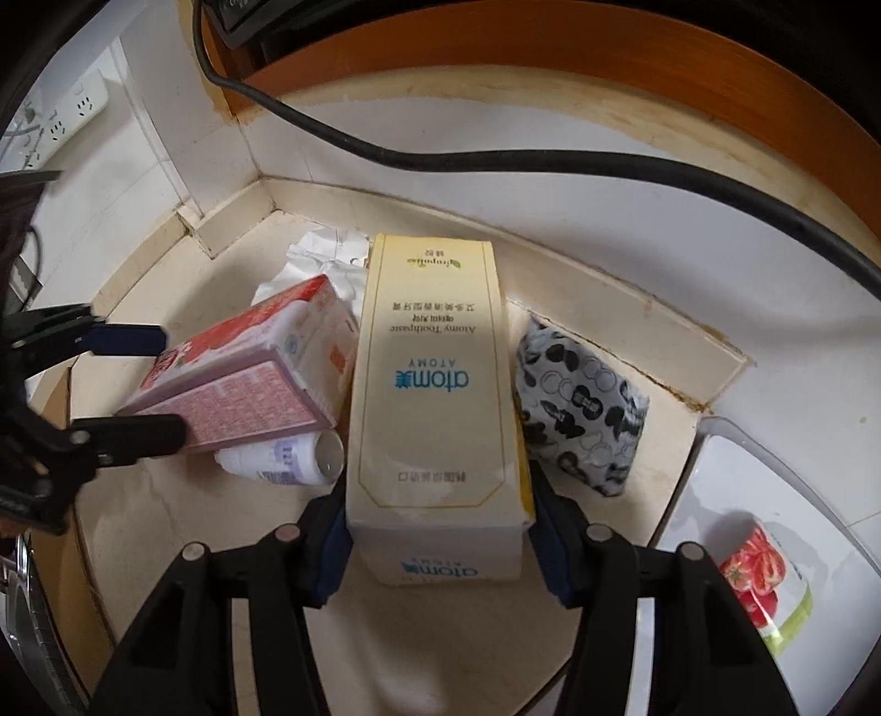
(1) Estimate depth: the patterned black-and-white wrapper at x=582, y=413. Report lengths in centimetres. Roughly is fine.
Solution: 11 cm.
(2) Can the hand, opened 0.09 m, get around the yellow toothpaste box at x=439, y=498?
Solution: Yes.
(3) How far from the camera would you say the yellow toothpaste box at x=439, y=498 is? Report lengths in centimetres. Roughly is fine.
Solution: 9 cm.
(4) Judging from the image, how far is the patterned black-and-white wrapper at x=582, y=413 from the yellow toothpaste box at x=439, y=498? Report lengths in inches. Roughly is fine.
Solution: 2 in.
